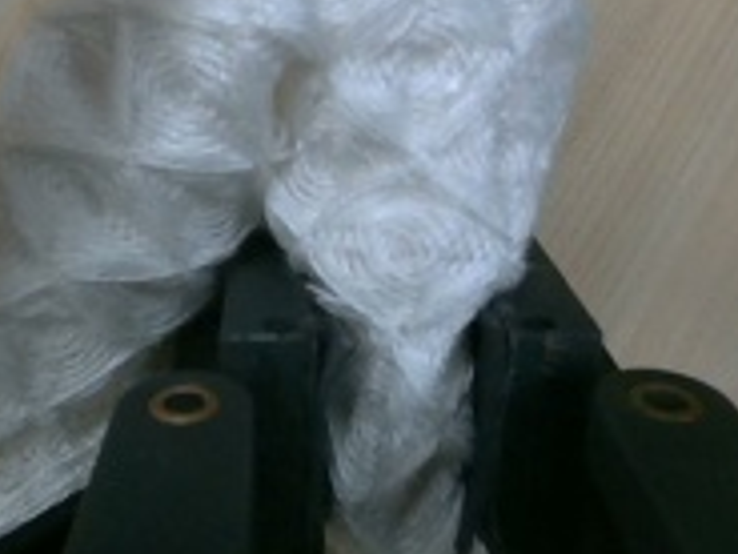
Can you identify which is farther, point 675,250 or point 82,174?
point 675,250

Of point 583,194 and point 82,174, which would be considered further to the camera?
point 583,194

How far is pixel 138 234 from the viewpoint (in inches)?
3.41

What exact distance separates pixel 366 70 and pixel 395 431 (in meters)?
0.035

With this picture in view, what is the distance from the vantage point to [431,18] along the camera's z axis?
0.084 m

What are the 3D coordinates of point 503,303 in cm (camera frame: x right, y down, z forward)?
(1.3, 0.2, 8.5)

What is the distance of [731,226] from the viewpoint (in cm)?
17.6

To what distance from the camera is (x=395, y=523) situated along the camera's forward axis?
88mm

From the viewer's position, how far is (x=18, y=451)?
0.093m

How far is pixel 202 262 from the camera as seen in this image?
0.296 ft

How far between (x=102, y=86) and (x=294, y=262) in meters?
0.026

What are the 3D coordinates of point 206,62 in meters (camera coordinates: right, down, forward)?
(-0.016, -0.021, 0.082)

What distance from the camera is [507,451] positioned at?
8.2cm

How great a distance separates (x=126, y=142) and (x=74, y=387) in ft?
0.089

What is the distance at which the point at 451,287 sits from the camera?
8.4 centimetres

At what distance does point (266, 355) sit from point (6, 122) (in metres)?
0.038

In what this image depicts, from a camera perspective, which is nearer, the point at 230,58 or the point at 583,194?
the point at 230,58

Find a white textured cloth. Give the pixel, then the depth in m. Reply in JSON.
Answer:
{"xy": [294, 178], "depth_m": 0.085}
